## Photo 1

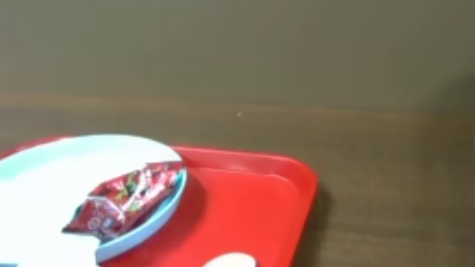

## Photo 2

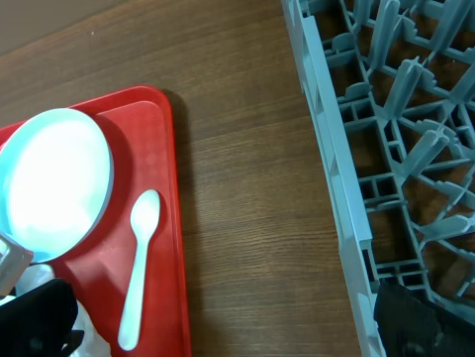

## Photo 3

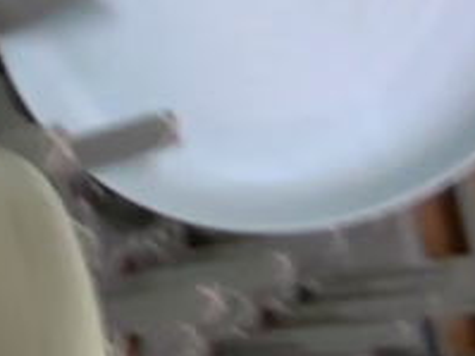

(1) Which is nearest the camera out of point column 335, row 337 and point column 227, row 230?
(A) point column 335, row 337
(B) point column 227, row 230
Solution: B
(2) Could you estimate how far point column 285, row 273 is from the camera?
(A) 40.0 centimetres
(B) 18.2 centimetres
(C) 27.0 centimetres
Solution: A
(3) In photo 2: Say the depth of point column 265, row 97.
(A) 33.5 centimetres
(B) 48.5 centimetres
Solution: A
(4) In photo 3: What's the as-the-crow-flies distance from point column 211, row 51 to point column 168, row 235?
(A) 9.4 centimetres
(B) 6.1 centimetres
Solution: A
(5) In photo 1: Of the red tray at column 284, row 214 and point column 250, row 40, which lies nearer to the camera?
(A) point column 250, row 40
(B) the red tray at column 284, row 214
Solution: B
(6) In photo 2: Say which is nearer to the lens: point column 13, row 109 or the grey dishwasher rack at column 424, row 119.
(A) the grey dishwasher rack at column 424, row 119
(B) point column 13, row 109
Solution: A
